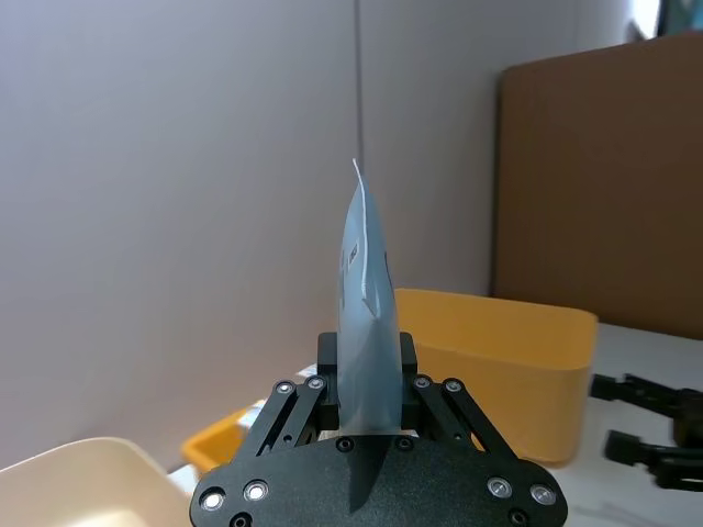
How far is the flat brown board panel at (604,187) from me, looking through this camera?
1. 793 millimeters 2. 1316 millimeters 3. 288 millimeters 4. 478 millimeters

1

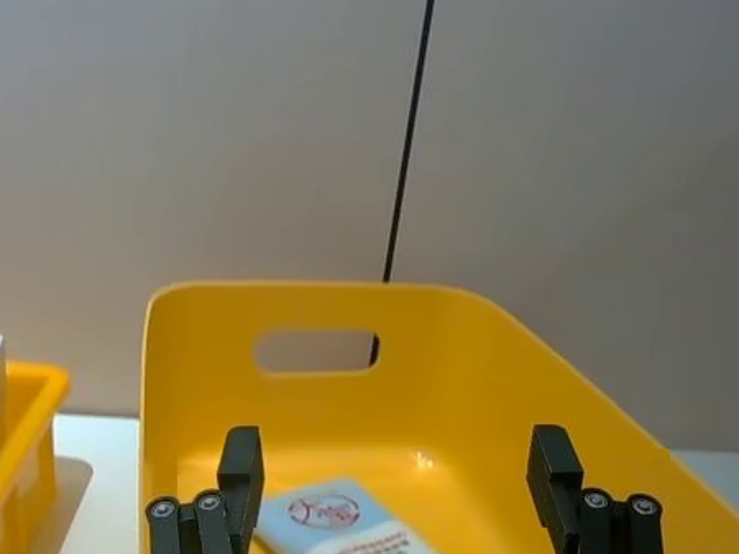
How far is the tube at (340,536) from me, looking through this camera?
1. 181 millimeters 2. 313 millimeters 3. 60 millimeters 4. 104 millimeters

2

